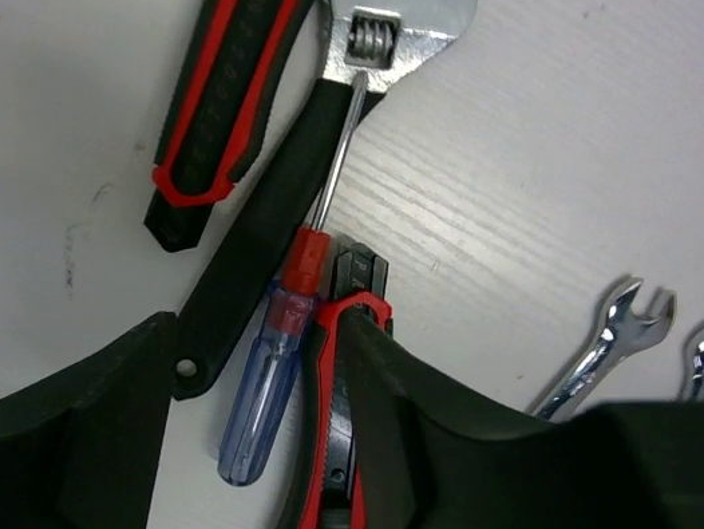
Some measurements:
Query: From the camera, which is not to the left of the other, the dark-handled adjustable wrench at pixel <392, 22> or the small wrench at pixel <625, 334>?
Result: The small wrench.
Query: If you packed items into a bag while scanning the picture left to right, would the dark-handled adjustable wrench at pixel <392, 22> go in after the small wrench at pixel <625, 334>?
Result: No.
